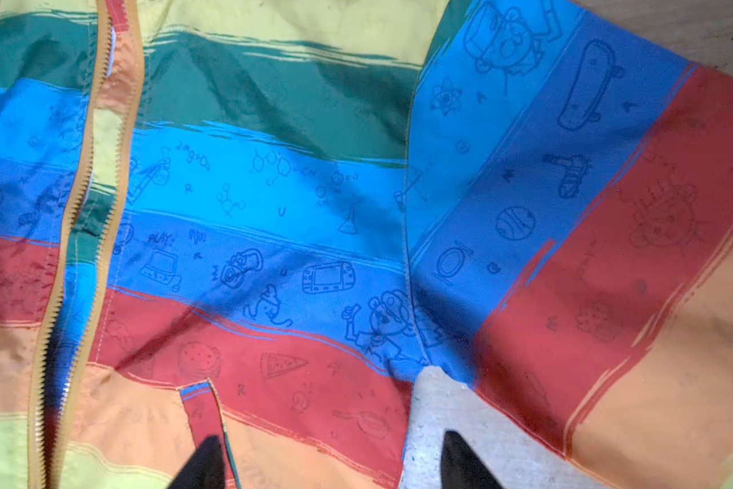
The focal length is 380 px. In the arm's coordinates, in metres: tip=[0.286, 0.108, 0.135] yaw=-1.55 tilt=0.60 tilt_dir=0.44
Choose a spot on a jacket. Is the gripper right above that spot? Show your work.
Jacket: at (245, 158)
Where the gripper would land: (374, 353)
Gap right in the image ≈ -0.080 m
Gap up in the image ≈ 0.109 m
Image right, in the arm's axes = (cos(yaw), sin(yaw)) = (cos(-1.55), sin(-1.55)) = (0.021, -1.000)
Image up, in the arm's axes = (-sin(yaw), cos(yaw)) = (1.000, 0.021)
Move = gap right × image right + gap up × image up = -0.080 × (0.021, -1.000) + 0.109 × (1.000, 0.021) = (0.107, 0.082) m
Goal = tip + move = (0.286, 0.108) + (0.107, 0.082) = (0.393, 0.190) m
Length of the move = √(0.107² + 0.082²) = 0.135 m
Lined up (within 0.02 m)? 0.135 ≥ 0.02, so no
